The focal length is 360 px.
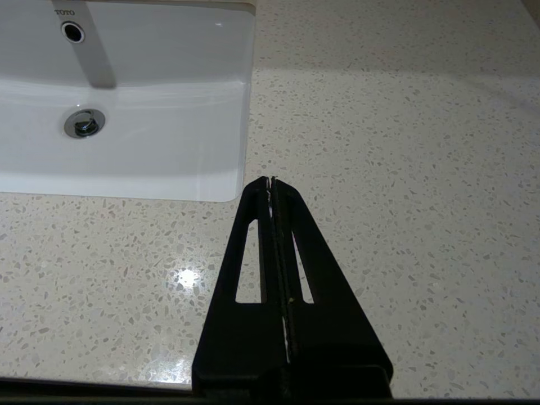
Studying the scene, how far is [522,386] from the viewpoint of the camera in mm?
241

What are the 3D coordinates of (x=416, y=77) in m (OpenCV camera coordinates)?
(0.169, -0.144, 0.431)

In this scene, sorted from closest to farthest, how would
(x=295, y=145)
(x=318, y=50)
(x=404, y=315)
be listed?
(x=404, y=315), (x=295, y=145), (x=318, y=50)

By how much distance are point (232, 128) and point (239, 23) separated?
13.7cm

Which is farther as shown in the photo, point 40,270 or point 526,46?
point 526,46

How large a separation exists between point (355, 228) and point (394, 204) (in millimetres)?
45

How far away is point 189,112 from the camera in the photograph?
40.3 cm

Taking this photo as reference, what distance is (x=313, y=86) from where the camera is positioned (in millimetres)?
415

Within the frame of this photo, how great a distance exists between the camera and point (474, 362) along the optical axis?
0.25m

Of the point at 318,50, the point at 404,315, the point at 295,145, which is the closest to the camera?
the point at 404,315

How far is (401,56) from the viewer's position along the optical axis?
455 mm

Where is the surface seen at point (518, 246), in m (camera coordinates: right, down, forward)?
(0.199, 0.035, 0.303)

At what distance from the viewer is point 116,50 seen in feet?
1.49

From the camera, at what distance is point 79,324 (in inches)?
9.71

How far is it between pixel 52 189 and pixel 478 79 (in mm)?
478

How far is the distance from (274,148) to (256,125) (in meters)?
0.04

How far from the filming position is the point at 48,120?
0.39 meters

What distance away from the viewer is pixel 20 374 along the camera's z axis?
224 millimetres

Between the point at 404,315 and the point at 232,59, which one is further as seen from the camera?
the point at 232,59

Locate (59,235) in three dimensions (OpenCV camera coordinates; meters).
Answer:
(-0.176, 0.028, 0.290)

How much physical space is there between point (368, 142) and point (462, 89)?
0.482 ft

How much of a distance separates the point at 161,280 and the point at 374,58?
365mm
